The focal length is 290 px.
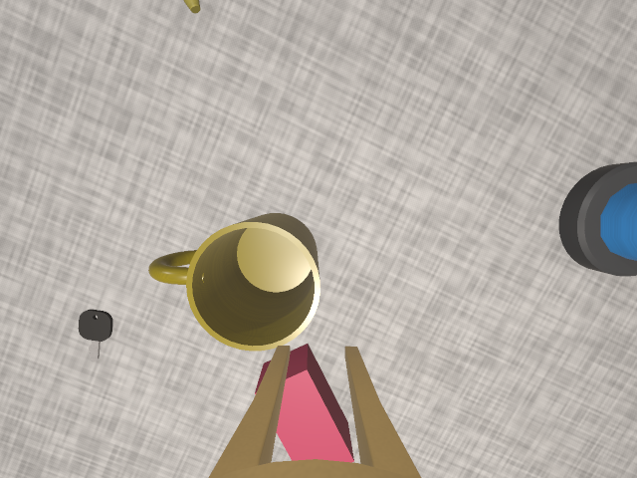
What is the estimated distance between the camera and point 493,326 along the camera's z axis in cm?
25.4

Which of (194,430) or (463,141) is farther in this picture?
(194,430)

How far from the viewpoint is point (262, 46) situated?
0.720 ft

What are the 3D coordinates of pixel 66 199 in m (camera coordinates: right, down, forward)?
(-0.202, -0.031, 0.232)

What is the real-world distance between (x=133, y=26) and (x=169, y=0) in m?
0.033

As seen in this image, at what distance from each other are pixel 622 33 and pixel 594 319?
0.231 meters

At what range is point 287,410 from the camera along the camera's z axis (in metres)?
0.218

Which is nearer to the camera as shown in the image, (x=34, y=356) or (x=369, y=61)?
(x=369, y=61)

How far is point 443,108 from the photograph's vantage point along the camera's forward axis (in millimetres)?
228

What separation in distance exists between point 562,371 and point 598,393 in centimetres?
4.2

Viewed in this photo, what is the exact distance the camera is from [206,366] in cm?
25.4

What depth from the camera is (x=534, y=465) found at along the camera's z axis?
0.901 ft

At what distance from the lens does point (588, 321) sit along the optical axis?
25.6 centimetres

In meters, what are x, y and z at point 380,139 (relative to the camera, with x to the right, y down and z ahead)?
(0.049, -0.079, 0.231)

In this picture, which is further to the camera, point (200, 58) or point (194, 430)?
point (194, 430)

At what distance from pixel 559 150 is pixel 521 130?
3.7cm

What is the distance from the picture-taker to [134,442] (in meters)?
0.263
